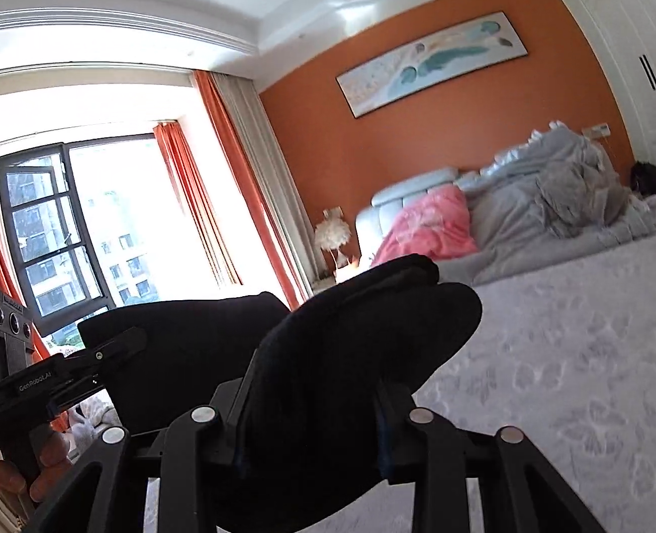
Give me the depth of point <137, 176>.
222 centimeters
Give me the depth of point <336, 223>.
243 centimeters
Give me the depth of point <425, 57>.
177 centimeters
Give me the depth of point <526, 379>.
54 centimeters
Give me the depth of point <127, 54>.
129 centimeters
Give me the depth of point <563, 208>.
106 centimeters
